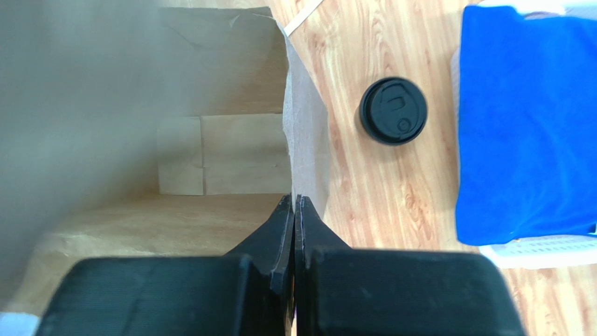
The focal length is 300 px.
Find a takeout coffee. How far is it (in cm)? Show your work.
Location: (393, 111)
Endpoints: (358, 111), (427, 111)
Apparent size = 427 - 358 = 69 px
Physical size: about 8.6 cm
Distance from the camera = focal length * physical size / apparent size = 300 * 8.6 / 69 = 37.4 cm
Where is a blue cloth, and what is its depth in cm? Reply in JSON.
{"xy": [522, 119], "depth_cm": 35.7}
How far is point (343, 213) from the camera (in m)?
0.48
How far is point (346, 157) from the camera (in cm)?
47.9
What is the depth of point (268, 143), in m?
0.40
